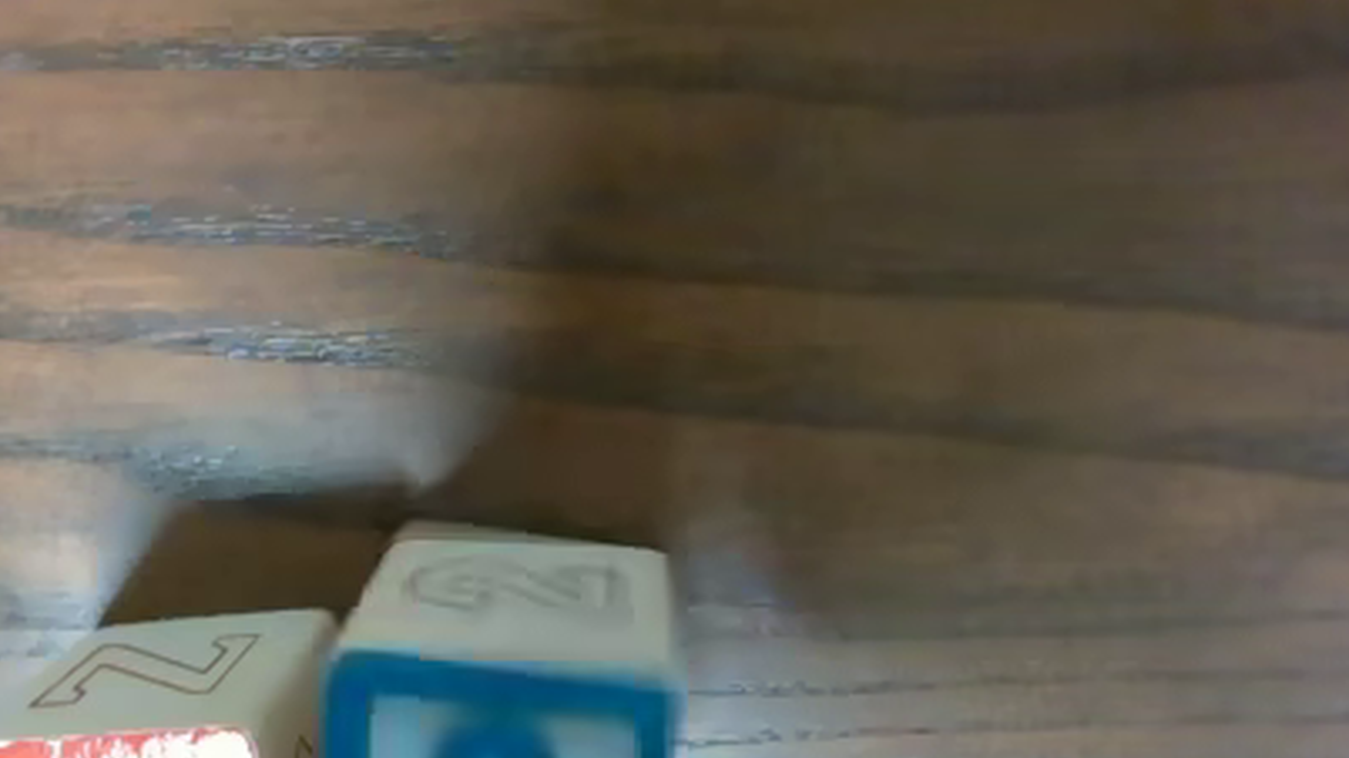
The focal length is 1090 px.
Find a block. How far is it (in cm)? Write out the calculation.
Location: (508, 675)
Edge pixels: (326, 723), (670, 757)
Size in pixels = √((670 − 326)² + (757 − 723)²) = 346 px
True size ≈ 2.9 cm
Distance = focal length × true size / size in pixels = 1090 × 2.9 / 346 = 9.1 cm
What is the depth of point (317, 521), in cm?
12.1
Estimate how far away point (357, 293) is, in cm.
11.4
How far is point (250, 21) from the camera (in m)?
0.108
